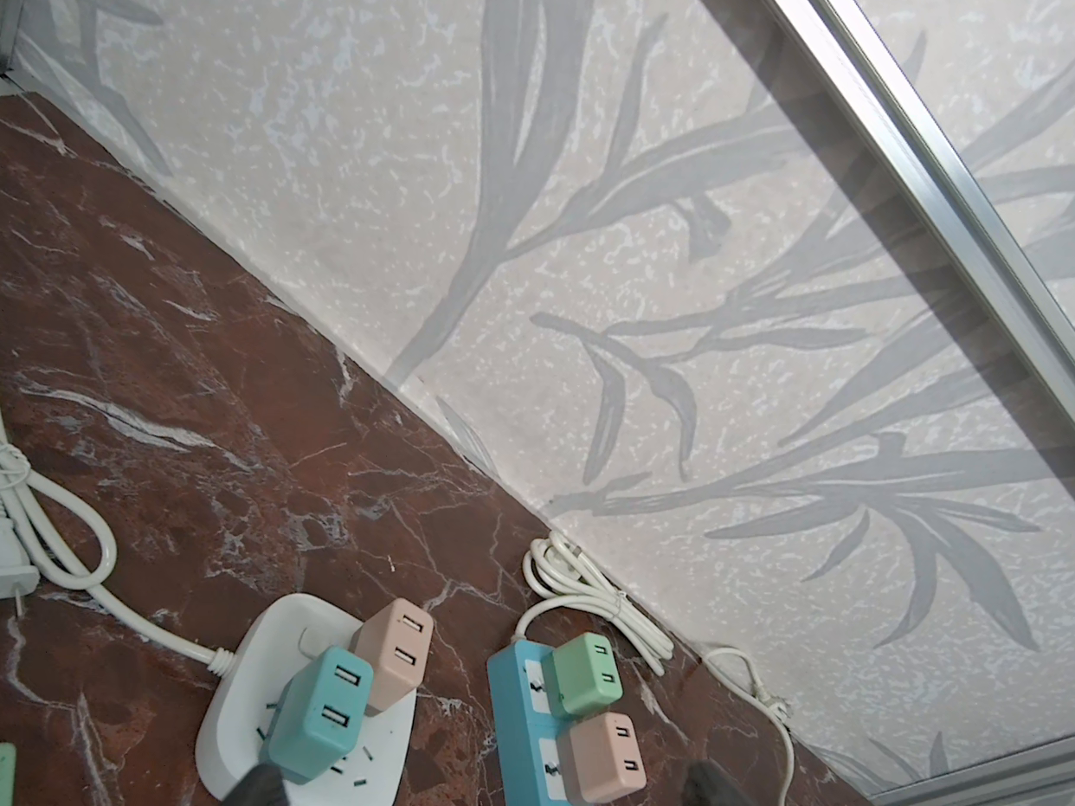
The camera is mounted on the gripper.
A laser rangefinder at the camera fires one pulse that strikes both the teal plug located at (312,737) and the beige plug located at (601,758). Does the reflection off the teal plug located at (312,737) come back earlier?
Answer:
yes
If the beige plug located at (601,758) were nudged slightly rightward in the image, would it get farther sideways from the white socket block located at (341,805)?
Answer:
yes
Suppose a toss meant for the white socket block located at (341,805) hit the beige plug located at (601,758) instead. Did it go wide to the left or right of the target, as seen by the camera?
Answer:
right
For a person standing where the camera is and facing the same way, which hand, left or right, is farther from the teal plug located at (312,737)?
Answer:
right
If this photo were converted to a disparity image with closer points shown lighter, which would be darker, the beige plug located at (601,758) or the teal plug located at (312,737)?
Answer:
the beige plug
